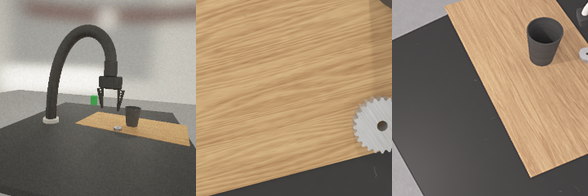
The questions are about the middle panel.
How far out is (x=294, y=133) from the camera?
0.683 ft

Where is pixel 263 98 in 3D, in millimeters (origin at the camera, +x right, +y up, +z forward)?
(-25, -1, 205)

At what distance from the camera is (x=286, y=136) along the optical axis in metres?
0.209

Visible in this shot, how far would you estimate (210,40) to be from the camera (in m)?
0.200

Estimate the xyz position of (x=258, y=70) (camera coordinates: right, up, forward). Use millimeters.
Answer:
(-28, 21, 201)

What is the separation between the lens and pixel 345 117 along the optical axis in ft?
0.662

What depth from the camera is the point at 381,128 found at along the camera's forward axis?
0.194m

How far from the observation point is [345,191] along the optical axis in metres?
0.216

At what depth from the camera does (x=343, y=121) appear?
0.203 metres

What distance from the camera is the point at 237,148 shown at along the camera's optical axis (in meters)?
0.215

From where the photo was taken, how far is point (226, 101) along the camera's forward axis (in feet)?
0.683
